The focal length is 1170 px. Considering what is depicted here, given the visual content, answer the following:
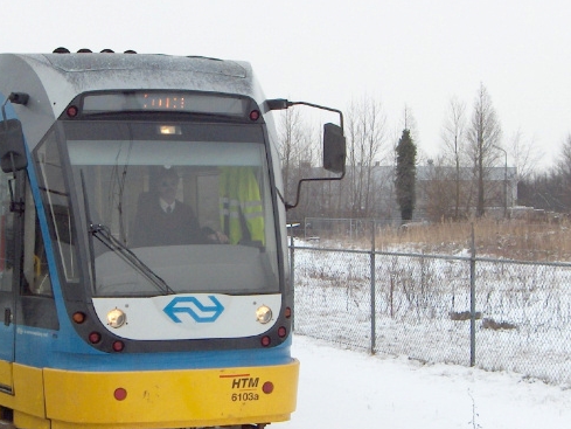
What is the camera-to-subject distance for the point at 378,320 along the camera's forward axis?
1903 cm

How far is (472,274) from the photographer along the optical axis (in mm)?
14021

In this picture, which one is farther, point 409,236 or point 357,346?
point 409,236

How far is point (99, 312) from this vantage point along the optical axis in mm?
7769

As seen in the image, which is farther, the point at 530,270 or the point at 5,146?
the point at 530,270

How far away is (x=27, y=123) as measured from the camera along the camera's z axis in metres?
8.25

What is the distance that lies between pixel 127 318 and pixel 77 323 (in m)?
0.34

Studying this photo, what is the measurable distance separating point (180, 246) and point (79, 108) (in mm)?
1189

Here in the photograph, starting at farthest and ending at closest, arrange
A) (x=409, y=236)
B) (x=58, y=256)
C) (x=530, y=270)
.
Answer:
(x=409, y=236) > (x=530, y=270) > (x=58, y=256)

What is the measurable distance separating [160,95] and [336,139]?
1424mm

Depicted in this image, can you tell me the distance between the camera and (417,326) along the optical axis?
18.0 m

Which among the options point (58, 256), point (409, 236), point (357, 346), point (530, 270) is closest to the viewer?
point (58, 256)

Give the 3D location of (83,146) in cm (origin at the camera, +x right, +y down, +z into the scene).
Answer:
(-140, -47, 801)

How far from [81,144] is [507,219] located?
100ft

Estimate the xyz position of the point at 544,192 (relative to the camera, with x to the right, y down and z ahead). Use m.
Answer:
(14.74, -1.27, 67.75)

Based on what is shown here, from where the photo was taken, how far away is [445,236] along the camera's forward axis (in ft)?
89.8

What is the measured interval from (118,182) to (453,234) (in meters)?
19.6

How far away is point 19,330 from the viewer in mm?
8290

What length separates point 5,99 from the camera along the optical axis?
861cm

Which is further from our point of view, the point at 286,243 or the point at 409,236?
the point at 409,236

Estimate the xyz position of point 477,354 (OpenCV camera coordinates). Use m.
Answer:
(2.49, 1.82, 15.44)

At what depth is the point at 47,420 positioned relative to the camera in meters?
8.09

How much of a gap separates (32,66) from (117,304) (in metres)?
1.89
